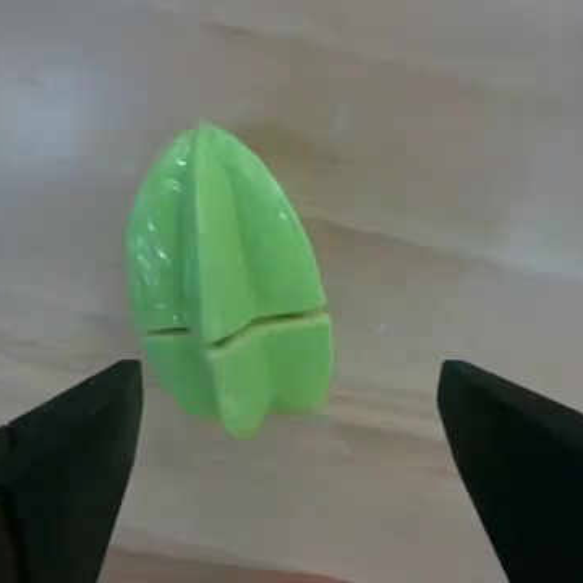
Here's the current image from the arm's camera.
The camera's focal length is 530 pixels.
How long is the light green ridged toy fruit, as best you can tell? Use cm. Round it. Leave out the unit.
=> 7
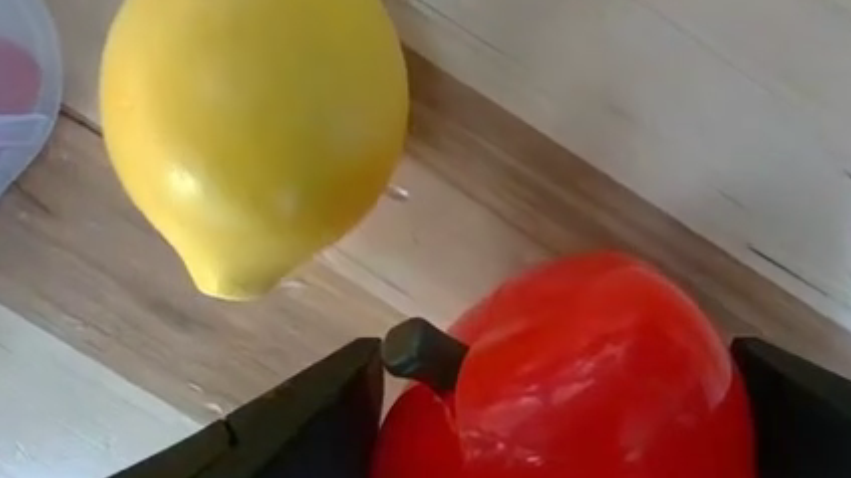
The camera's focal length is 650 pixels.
How long is the dark stem, as best you can tell? Use cm. Round it. Leave out the unit.
=> 1
